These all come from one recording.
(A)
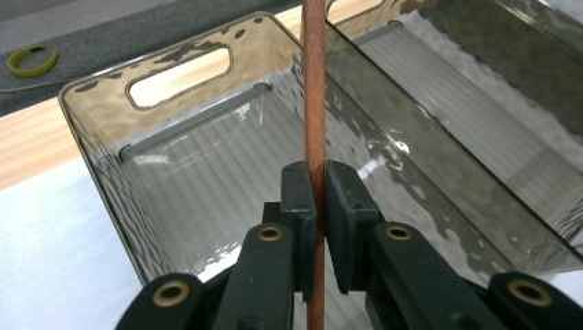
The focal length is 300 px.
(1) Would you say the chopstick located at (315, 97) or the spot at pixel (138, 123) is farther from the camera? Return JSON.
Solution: {"answer": "spot at pixel (138, 123)"}
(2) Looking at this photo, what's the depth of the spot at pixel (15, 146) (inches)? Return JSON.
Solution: {"answer_in": 10.3}
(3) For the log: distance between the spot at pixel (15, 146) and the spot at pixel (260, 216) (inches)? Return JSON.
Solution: {"answer_in": 9.0}
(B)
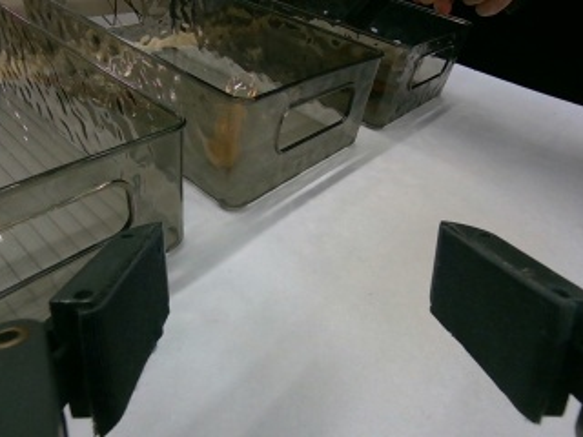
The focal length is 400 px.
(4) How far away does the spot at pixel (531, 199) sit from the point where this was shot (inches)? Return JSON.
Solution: {"answer_in": 12.6}
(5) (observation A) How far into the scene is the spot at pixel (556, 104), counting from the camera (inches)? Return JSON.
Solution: {"answer_in": 10.2}
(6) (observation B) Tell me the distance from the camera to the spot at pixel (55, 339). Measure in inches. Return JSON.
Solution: {"answer_in": 2.6}
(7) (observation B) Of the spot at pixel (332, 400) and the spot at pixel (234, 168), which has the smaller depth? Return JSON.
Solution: {"answer": "spot at pixel (332, 400)"}
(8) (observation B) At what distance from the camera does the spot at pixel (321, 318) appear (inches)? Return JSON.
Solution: {"answer_in": 7.9}
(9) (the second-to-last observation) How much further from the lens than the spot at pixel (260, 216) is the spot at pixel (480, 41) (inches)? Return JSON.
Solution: {"answer_in": 2.4}
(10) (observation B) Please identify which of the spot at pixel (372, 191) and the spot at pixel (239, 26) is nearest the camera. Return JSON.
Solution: {"answer": "spot at pixel (372, 191)"}
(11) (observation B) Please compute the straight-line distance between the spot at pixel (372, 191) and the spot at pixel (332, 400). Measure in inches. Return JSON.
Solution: {"answer_in": 6.4}
